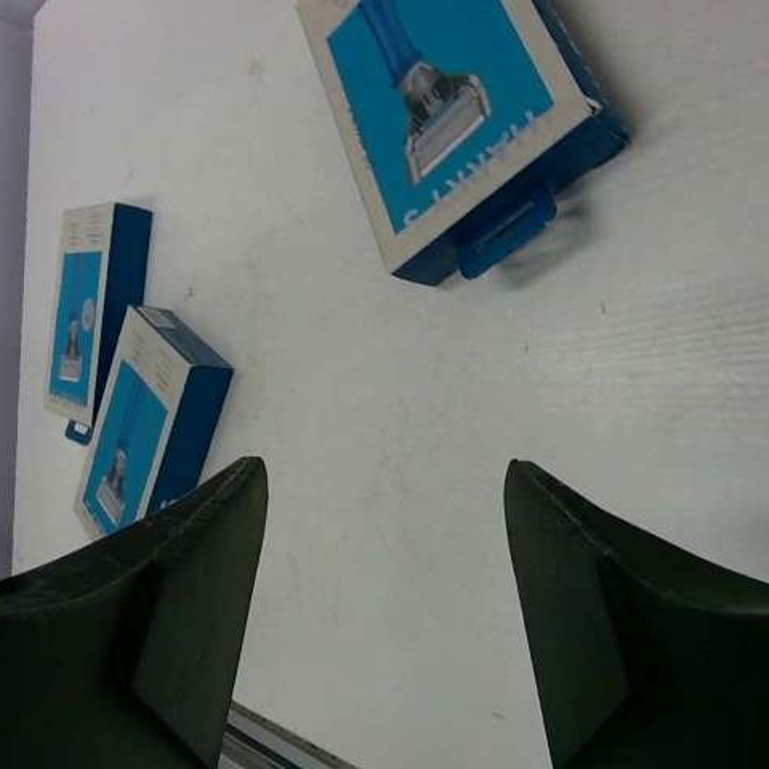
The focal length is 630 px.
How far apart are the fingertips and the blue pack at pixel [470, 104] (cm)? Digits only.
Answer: 18.7
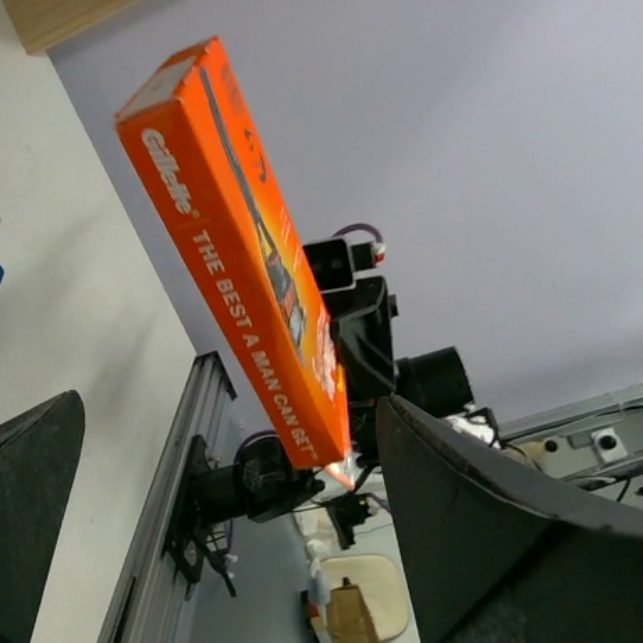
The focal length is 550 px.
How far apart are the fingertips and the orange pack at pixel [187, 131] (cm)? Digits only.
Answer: 8.4
